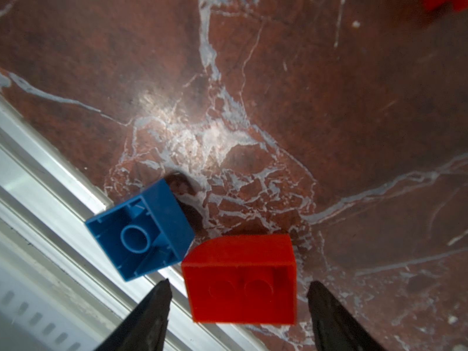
In the end effector frame, the vertical misalignment between the approach axis and the red lego brick located at [239, 271] is 1.4 centimeters up.
The approach depth from the fingertips to the blue lego located at [143, 234] is about 0.9 centimeters.
The lateral and vertical move bringing the gripper in line with the marble located at [334, 120] is 4.2 centimeters right and 7.0 centimeters up.
Along the tool axis, the marble located at [334, 120] sits beyond the tool tip by 2.2 centimeters.
In the gripper's camera frame, the direction toward the blue lego located at [143, 234] is up.
